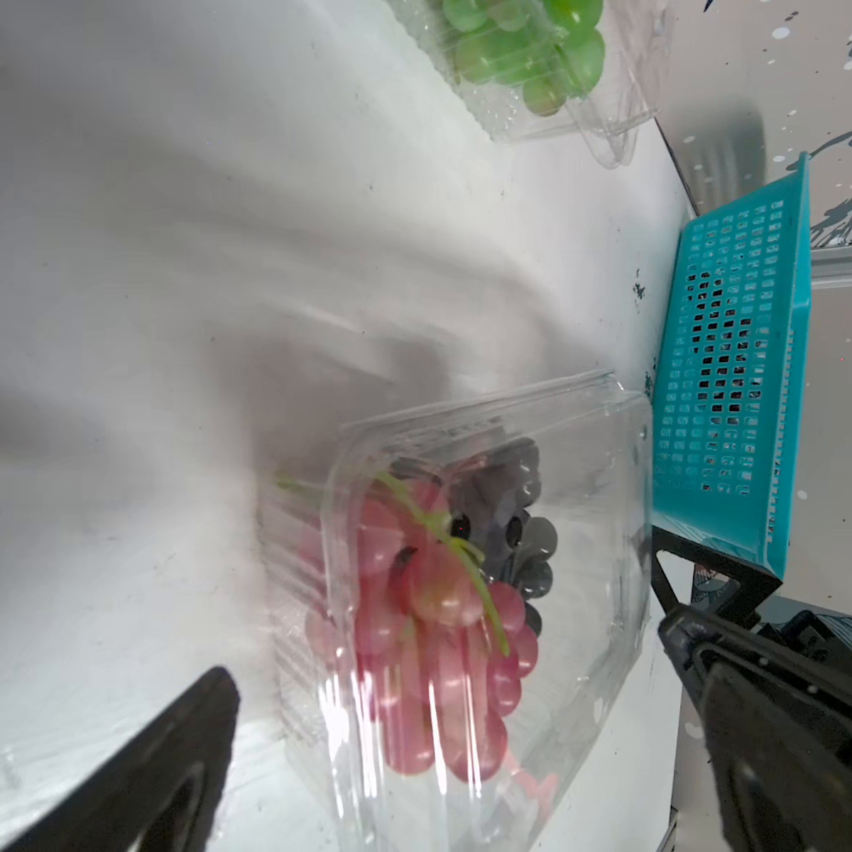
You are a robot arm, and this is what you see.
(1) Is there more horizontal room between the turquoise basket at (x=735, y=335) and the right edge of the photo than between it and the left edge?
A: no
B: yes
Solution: A
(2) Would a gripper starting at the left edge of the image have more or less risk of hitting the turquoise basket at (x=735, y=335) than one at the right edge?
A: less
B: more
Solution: A
